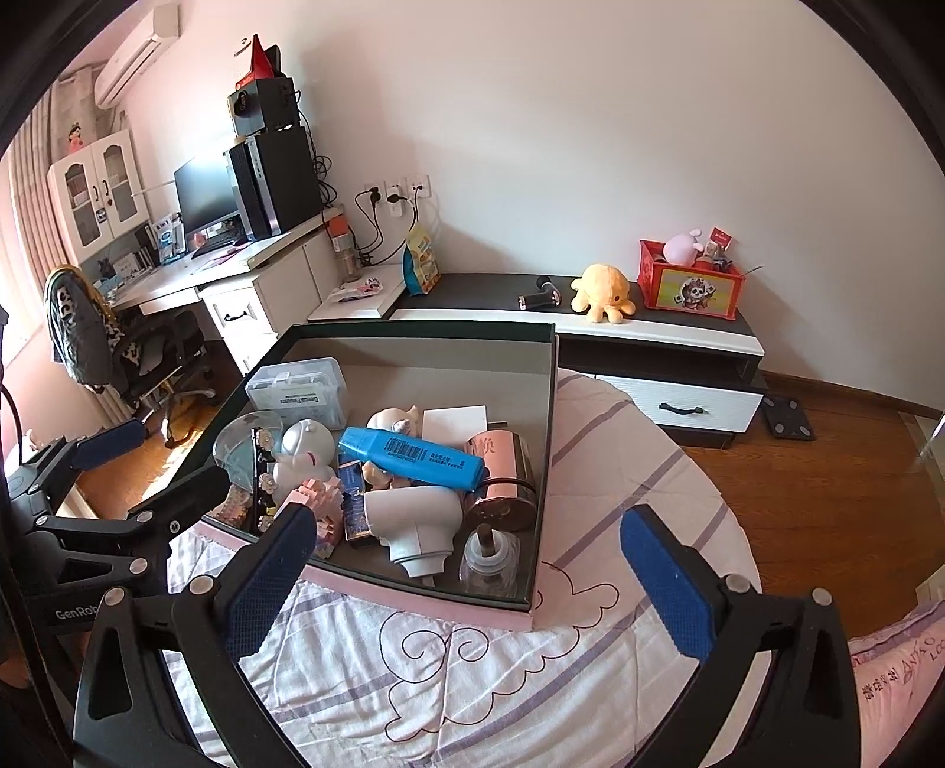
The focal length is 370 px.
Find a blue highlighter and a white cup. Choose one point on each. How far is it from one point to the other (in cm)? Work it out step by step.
Blue highlighter: at (414, 458), depth ~ 21.5 cm
White cup: at (414, 520), depth ~ 19.3 cm
Offset in the image plane ~ 3.2 cm
Depth offset = 21.5 - 19.3 = 2.2 cm
Total distance = sqrt(offset in the image plane**2 + depth offset**2) = sqrt(3.2**2 + 2.2**2) = 3.9 cm
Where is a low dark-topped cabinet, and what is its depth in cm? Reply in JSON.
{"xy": [650, 322], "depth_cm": 94.5}
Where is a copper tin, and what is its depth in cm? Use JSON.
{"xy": [502, 473], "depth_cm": 21.0}
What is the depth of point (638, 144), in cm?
83.4
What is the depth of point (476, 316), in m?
1.046
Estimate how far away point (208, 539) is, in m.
0.238
